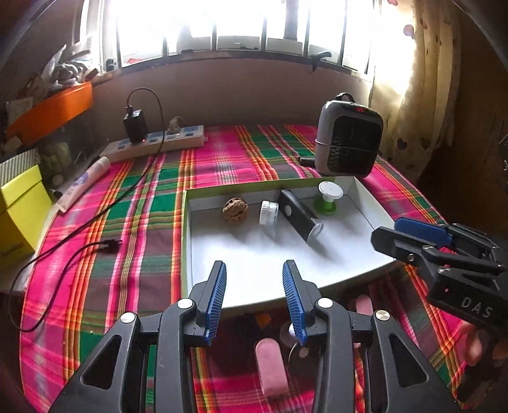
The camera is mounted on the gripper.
What's the distance to the pink eraser-like block from the camera position? Report lengths in cm. No need to be exact. Answer in JSON.
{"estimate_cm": 11}

Is the breadth of the brown walnut smaller than 1 cm? Answer in JSON.
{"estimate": false}

Which is closer to the camera if you compare the grey heater and the brown walnut? Answer in JSON.
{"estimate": "brown walnut"}

When you look at this photo, can you tell me which of the two, the black charger or the small white jar, is positioned farther away from the camera that took it? Answer in JSON.
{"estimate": "black charger"}

Estimate the true distance between the brown walnut at pixel (235, 211) and the small white jar at pixel (268, 212). Report lengths in cm. No need to be exact. Answer in JSON.
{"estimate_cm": 4}

